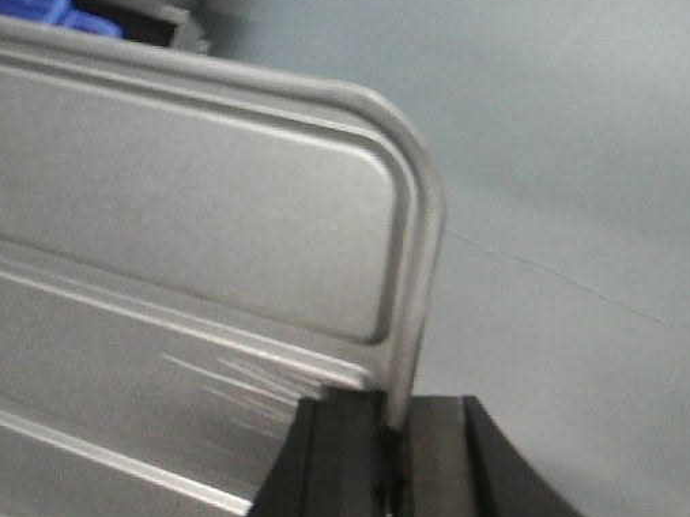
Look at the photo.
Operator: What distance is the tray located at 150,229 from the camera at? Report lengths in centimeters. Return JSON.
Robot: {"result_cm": 12.2}
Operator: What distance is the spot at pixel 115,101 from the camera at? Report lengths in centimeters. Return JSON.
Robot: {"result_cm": 12.1}
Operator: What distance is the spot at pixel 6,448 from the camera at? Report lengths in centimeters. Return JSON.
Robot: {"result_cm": 15.6}
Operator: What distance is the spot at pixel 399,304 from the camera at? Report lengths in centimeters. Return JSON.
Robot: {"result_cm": 11.7}
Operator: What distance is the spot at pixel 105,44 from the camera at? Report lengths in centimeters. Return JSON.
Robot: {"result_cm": 11.9}
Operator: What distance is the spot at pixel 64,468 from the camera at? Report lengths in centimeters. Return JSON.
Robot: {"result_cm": 15.1}
